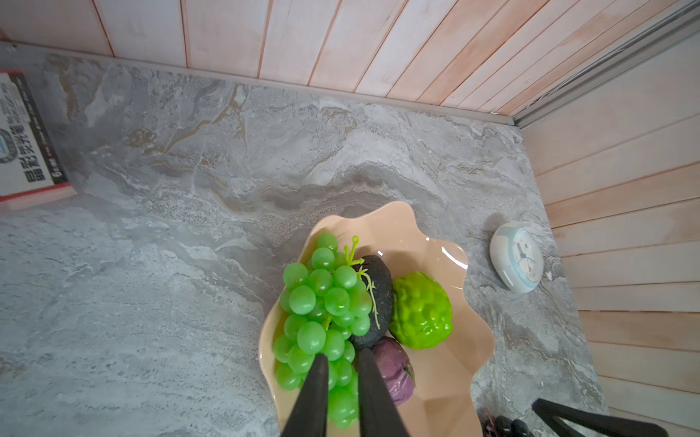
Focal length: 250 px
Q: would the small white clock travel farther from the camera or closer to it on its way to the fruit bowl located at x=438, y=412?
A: closer
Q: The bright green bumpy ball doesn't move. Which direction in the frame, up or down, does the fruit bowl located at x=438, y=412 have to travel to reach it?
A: up
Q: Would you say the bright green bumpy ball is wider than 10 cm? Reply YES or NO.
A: NO
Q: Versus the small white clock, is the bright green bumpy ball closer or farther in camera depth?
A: closer
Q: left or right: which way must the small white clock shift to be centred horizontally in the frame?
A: left
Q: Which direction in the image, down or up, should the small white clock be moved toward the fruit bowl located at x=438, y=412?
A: down
